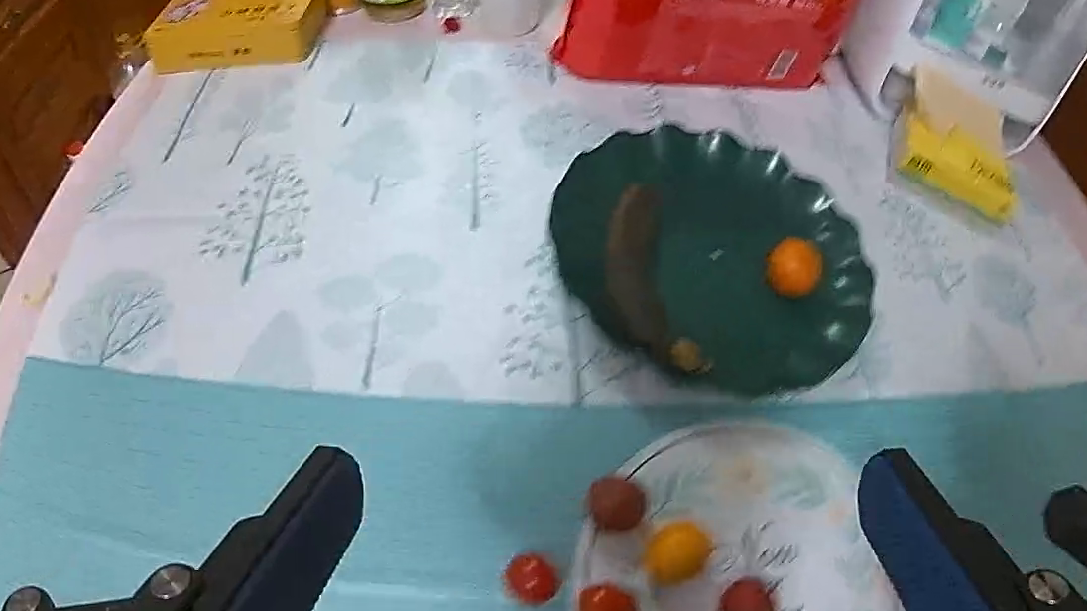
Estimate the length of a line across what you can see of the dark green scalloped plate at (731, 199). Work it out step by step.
Actual size: about 24.1 cm
Edges: (559, 184), (869, 325)
Size in the image = sqrt((869 - 559)^2 + (325 - 184)^2) = 341 px
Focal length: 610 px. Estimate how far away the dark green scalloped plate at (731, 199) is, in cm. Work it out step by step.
Distance from the camera = focal length * actual size / size in the image = 610 * 24.1 / 341 = 43.1 cm
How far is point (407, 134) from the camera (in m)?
0.47
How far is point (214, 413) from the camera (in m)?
0.30
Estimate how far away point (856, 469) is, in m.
0.36
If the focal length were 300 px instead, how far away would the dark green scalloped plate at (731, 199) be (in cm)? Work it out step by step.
Distance from the camera = focal length * actual size / size in the image = 300 * 24.1 / 341 = 21.2 cm
